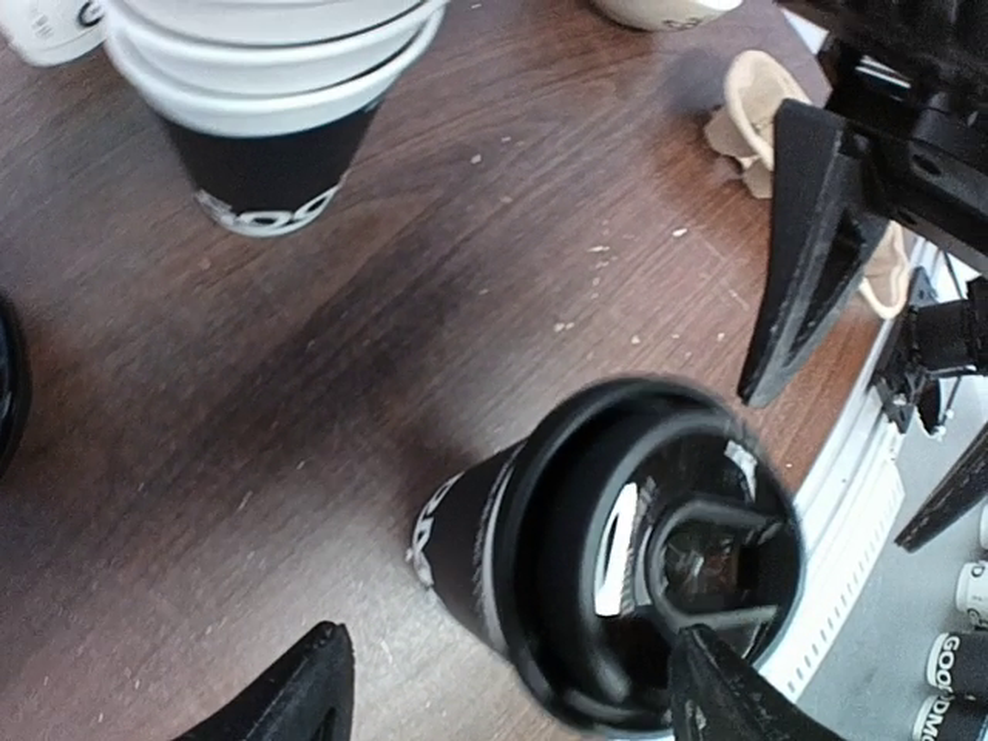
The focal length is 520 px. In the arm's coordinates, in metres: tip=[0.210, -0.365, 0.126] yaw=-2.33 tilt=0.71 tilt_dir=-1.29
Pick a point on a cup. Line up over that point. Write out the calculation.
Cup: at (618, 556)
Spot straight below the gripper: (514, 654)
Offset right in the picture ~ 0.020 m
Offset up in the picture ~ 0.019 m
Picture right, in the arm's axes = (cos(yaw), sin(yaw)) = (cos(-2.33), sin(-2.33)) = (-0.688, -0.725)
Picture up, in the arm's axes = (-sin(yaw), cos(yaw)) = (0.725, -0.688)
Move = offset right * picture right + offset up * picture up = 0.020 * (-0.688, -0.725) + 0.019 * (0.725, -0.688) = (0.000, -0.028) m
Target = tip + move = (0.210, -0.365) + (0.000, -0.028) = (0.210, -0.393) m
Distance to move = sqrt(0.000**2 + (-0.028)**2) = 0.028 m
Lined up already (within 0.02 m)? 0.028 >= 0.02, so no
